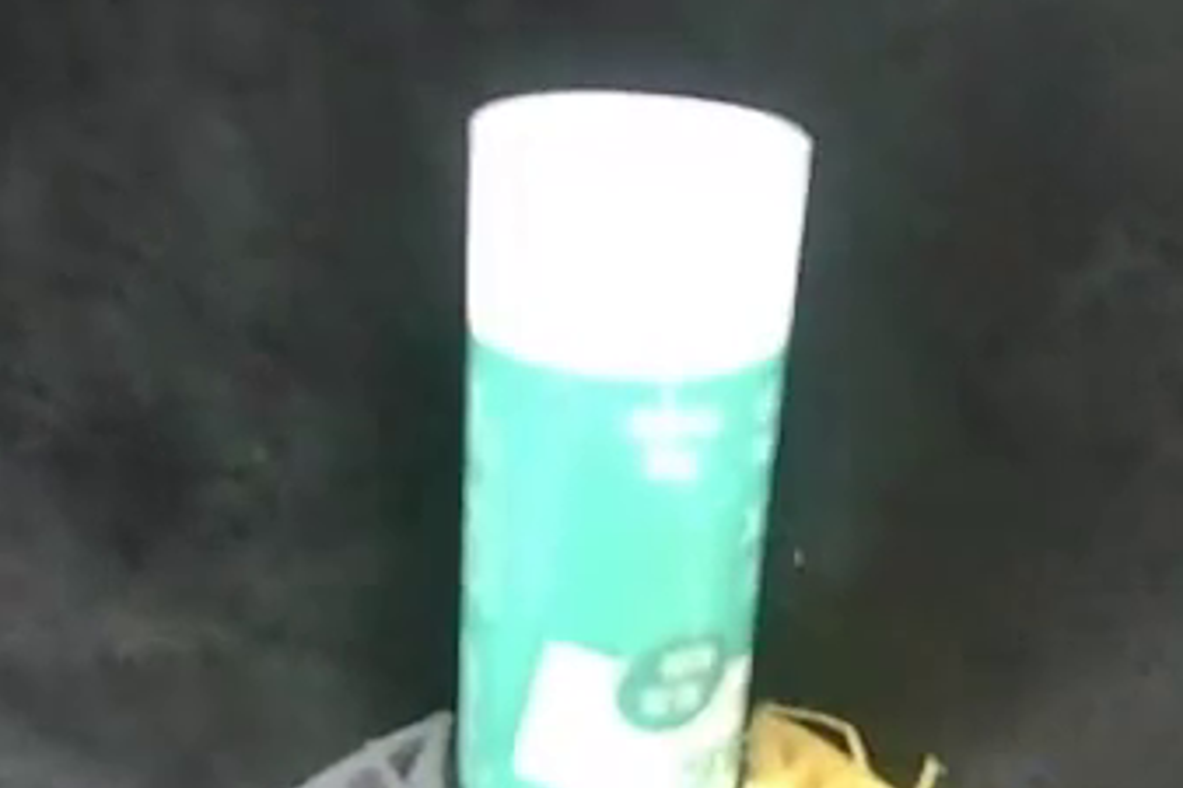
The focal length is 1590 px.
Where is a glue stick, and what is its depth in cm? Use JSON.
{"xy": [638, 218], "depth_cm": 10.0}
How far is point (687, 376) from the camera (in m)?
0.105
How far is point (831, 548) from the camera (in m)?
0.125
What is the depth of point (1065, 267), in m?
0.114
